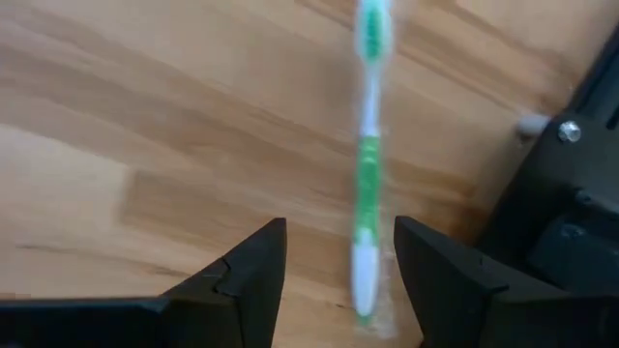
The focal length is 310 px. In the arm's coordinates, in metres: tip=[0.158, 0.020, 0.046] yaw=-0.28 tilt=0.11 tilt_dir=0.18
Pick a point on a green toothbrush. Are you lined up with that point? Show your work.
Green toothbrush: pixel (367, 165)
Going straight down, the gripper lands at: (325, 177)
Error right in the image ≈ 0.021 m
Error up in the image ≈ 0.006 m
Image right, in the arm's axes = (cos(yaw), sin(yaw)) = (cos(-0.28), sin(-0.28)) = (0.961, -0.276)
Image up, in the arm's axes = (-sin(yaw), cos(yaw)) = (0.276, 0.961)
Move = error right × image right + error up × image up = 0.021 × (0.961, -0.276) + 0.006 × (0.276, 0.961) = (0.022, 0.000) m
New position = tip + move = (0.158, 0.020) + (0.022, 0.000) = (0.180, 0.020) m
Length of the move = √(0.022² + 0.000²) = 0.022 m
Lined up (within 0.02 m)? 0.022 ≥ 0.02, so no
